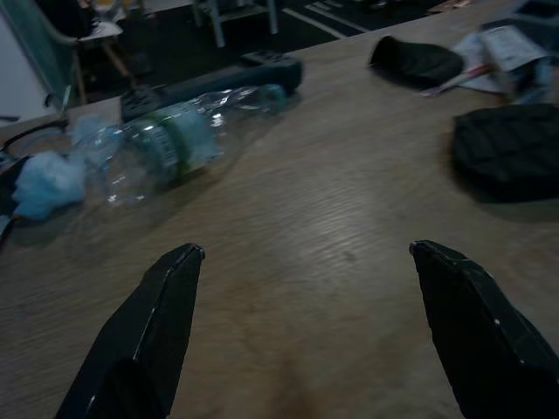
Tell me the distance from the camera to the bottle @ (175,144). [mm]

About 295 millimeters

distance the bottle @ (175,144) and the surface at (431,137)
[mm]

About 225 millimeters

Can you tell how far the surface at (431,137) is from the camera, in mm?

About 328 millimeters

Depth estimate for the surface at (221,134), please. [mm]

About 370 millimeters

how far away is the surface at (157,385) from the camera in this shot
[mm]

About 70 millimeters

